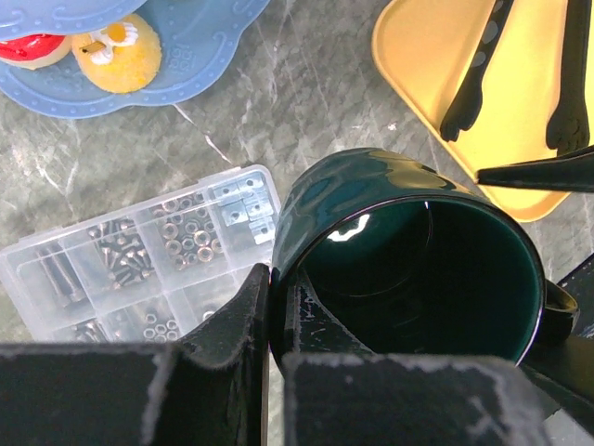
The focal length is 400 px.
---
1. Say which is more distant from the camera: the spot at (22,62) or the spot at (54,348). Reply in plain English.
Checking the spot at (22,62) against the spot at (54,348), the farther from the camera turns out to be the spot at (22,62).
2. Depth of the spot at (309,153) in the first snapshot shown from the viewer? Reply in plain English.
Looking through the camera, the spot at (309,153) in the first snapshot shown is about 323 mm away.
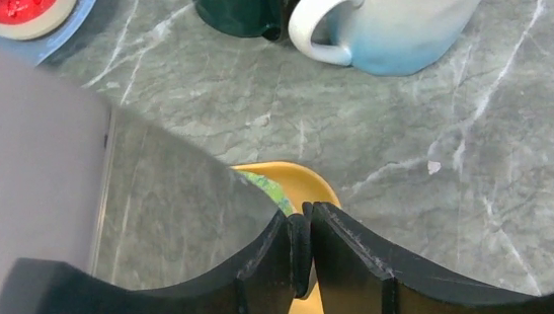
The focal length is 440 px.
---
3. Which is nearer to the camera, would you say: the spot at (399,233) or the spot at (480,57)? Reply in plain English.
Weighing the spot at (399,233) against the spot at (480,57) for camera distance, the nearer is the spot at (399,233).
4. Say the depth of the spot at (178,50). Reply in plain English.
From the look of it, the spot at (178,50) is 306 mm from the camera.
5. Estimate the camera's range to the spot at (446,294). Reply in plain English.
The spot at (446,294) sits 64 mm from the camera.
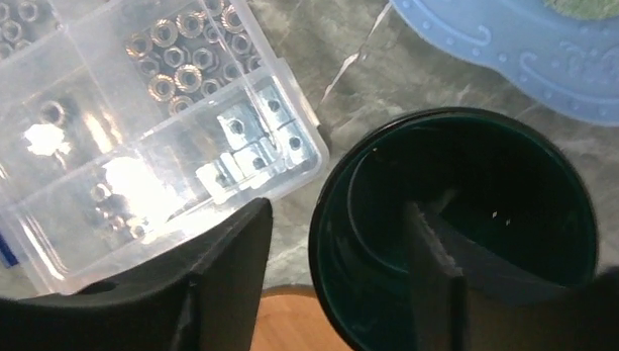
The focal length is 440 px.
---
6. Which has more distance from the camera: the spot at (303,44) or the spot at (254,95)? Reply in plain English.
Checking the spot at (254,95) against the spot at (303,44), the farther from the camera turns out to be the spot at (303,44).
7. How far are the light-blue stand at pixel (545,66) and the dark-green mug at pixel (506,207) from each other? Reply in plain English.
Between the light-blue stand at pixel (545,66) and the dark-green mug at pixel (506,207), the distance is 70 mm.
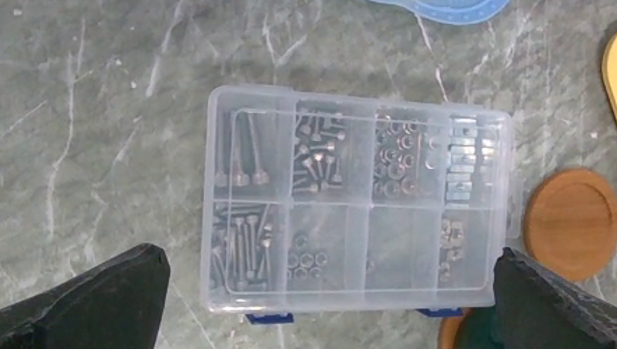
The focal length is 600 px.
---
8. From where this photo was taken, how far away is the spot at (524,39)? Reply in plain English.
Along the camera's viewing axis, the spot at (524,39) is 450 mm out.
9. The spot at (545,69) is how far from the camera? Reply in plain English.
Looking through the camera, the spot at (545,69) is about 457 mm away.
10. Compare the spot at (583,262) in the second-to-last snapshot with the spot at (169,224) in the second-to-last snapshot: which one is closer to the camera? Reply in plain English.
Between the spot at (169,224) in the second-to-last snapshot and the spot at (583,262) in the second-to-last snapshot, the nearer to the camera turns out to be the spot at (583,262) in the second-to-last snapshot.
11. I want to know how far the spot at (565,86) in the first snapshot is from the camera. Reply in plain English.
The spot at (565,86) in the first snapshot has a depth from the camera of 315 mm.
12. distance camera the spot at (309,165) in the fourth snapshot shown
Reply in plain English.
The depth at the spot at (309,165) in the fourth snapshot shown is 372 mm.
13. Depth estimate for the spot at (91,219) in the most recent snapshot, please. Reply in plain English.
The camera sees the spot at (91,219) in the most recent snapshot at a depth of 379 mm.
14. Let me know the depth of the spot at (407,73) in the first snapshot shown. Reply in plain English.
From where the picture was taken, the spot at (407,73) in the first snapshot shown is about 314 mm away.
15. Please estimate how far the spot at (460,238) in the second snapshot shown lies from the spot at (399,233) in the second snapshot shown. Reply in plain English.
Going straight from the spot at (460,238) in the second snapshot shown to the spot at (399,233) in the second snapshot shown covers 34 mm.
